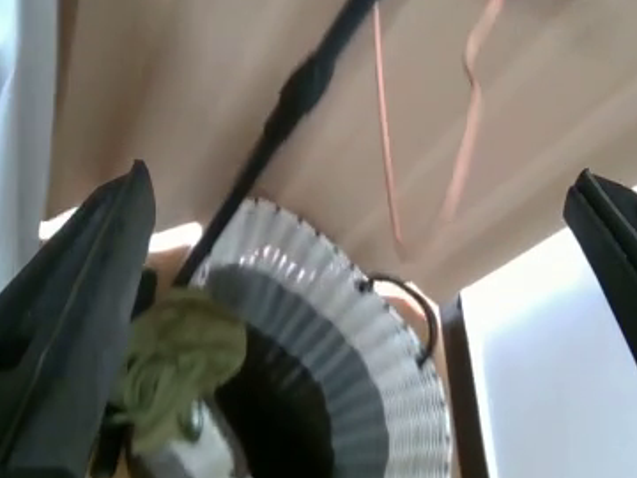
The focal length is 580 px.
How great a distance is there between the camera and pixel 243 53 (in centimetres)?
72.3

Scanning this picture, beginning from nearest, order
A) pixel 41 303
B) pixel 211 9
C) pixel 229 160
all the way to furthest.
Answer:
1. pixel 41 303
2. pixel 211 9
3. pixel 229 160

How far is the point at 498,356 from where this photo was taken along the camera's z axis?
1240mm

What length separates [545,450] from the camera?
3.649ft

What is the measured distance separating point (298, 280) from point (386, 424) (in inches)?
10.34

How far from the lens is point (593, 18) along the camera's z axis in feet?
2.349

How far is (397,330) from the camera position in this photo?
855 mm

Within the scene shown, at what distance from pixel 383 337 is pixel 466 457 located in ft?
1.884

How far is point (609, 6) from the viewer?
0.700 m

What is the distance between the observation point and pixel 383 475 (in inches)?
34.35

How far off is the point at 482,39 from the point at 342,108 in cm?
21.8

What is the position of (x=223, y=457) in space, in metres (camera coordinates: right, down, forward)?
(-0.105, 0.245, 0.652)

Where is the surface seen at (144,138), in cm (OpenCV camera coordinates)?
(-26.6, -15.3, 87.5)

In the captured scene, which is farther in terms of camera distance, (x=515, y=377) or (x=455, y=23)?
(x=515, y=377)

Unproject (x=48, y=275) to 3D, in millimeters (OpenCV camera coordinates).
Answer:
(-50, 7, 106)

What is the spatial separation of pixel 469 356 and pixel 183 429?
2.718 ft

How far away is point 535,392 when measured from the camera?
115.1cm

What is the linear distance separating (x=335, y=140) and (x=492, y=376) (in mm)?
660

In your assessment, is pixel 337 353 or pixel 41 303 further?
pixel 337 353

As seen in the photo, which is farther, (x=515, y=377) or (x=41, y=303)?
(x=515, y=377)

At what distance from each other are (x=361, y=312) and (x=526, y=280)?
0.481 metres

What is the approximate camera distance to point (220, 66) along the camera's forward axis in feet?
2.437

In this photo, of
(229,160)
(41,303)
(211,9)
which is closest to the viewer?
(41,303)
